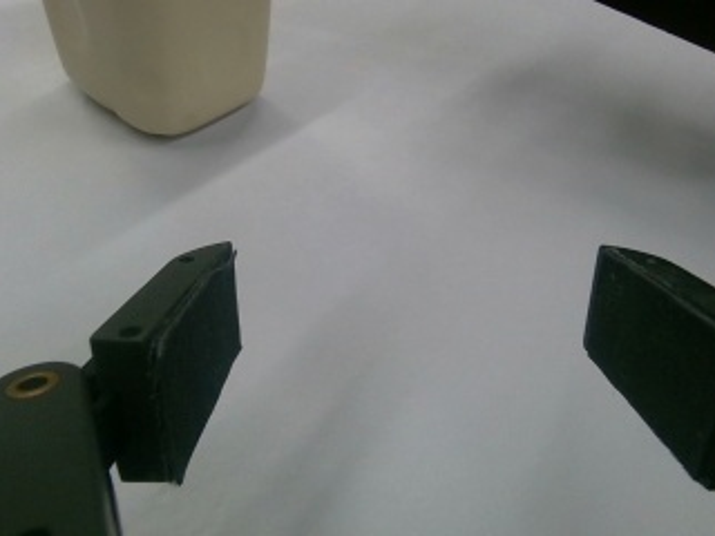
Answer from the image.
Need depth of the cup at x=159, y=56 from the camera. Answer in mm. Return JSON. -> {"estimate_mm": 201}
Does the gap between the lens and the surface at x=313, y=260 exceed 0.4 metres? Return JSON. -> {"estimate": false}
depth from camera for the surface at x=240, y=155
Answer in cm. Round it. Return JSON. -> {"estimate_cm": 25}
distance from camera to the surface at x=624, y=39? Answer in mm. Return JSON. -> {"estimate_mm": 436}
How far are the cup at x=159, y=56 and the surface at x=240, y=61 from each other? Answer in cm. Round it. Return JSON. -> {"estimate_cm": 5}
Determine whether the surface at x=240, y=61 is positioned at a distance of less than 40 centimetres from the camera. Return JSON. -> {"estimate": true}
